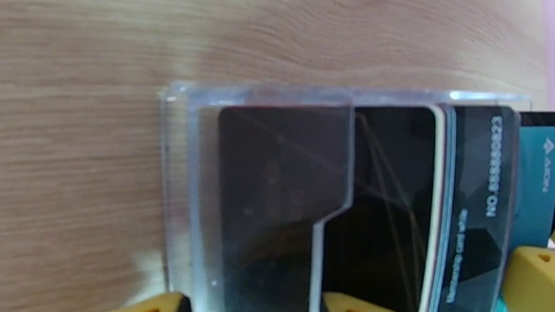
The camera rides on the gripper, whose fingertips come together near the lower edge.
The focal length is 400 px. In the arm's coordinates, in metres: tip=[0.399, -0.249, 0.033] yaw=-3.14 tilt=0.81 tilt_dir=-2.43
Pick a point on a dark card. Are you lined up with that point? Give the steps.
Dark card: pixel (271, 215)
Going straight down, the gripper lands at: (255, 309)
Error right in the image ≈ 0.000 m
Error up in the image ≈ 0.026 m
Image right, in the arm's axes = (cos(yaw), sin(yaw)) = (cos(-3.14), sin(-3.14)) = (-1.000, -0.002)
Image up, in the arm's axes = (-sin(yaw), cos(yaw)) = (0.002, -1.000)
Move = error right · image right + error up · image up = 0.000 · (-1.000, -0.002) + 0.026 · (0.002, -1.000) = (0.000, -0.026) m
Goal = tip + move = (0.399, -0.249) + (0.000, -0.026) = (0.399, -0.275) m
Distance to move = √(0.000² + (-0.026)²) = 0.026 m
Lined up (within 0.02 m)? 0.026 ≥ 0.02, so no
